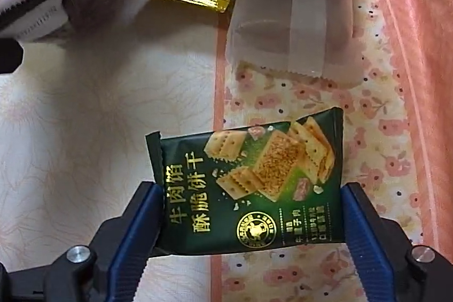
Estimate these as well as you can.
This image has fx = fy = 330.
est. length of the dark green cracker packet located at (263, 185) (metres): 0.066
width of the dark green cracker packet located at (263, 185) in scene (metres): 0.046
